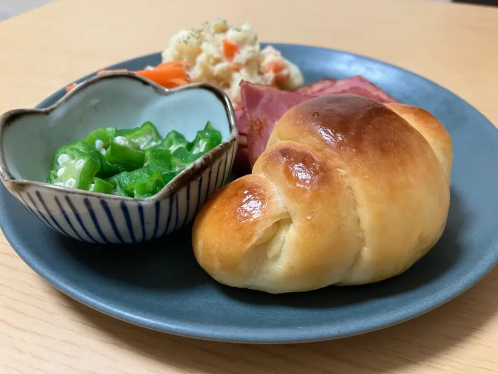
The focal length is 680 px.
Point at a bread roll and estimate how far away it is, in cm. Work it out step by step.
Position in the image: (331, 198)
Edge pixels: (198, 263), (450, 142)
Span in pixels = sqrt((450 - 198)^2 + (263 - 142)^2) = 280 px
Actual span: about 10.5 cm
Distance from the camera = focal length * actual span / span in pixels = 680 * 10.5 / 280 = 25.5 cm
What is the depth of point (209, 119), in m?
0.317
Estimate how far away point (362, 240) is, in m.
0.253
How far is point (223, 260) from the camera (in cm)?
25.5
